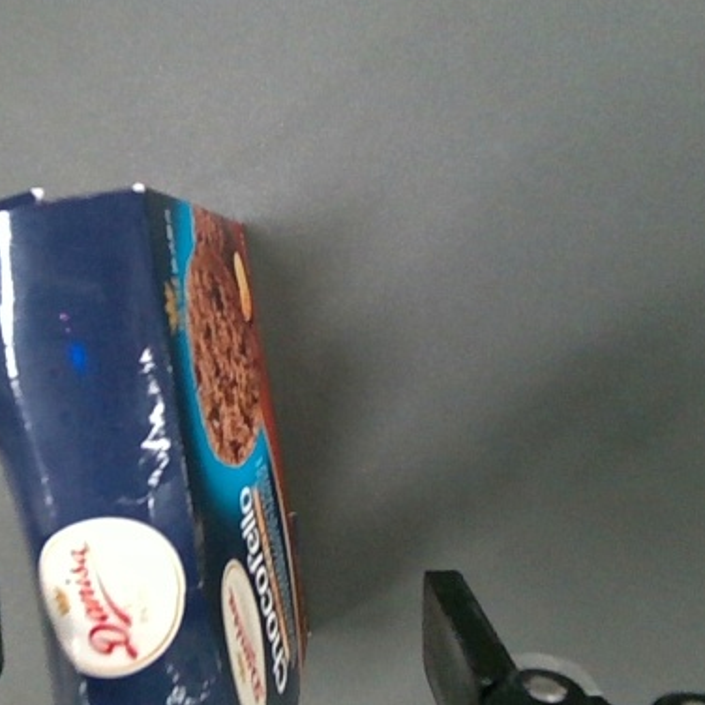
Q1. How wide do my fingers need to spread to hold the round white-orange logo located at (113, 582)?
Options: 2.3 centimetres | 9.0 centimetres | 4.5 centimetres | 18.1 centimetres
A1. 2.3 centimetres

